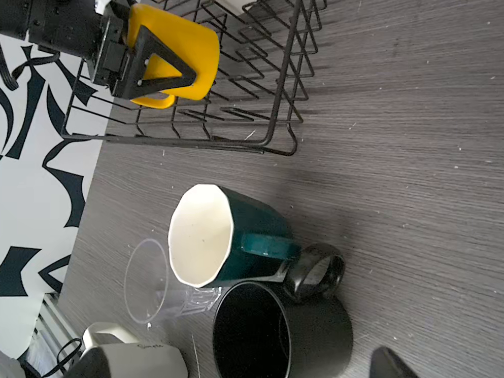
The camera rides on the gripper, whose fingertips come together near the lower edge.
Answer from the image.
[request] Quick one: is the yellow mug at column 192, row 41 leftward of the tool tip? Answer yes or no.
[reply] Yes
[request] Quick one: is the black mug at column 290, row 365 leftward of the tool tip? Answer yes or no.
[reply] No
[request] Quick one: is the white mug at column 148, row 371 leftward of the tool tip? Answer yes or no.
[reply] Yes
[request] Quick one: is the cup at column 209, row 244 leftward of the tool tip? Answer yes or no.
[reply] Yes
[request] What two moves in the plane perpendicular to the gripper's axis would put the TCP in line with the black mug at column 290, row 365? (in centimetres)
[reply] Right by 3.1 cm and down by 13.0 cm
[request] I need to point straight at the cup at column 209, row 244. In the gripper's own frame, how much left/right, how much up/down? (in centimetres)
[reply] Left by 3.7 cm and down by 12.8 cm
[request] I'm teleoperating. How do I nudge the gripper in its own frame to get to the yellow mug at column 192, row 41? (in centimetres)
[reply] Left by 5.9 cm, up by 3.7 cm and forward by 32.1 cm
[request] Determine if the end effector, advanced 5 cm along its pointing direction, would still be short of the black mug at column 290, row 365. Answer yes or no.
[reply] Yes
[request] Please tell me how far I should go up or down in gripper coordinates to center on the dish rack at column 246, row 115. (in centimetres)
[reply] Down by 5.7 cm
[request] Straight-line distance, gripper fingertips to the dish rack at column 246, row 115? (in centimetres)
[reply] Roughly 37.5 cm
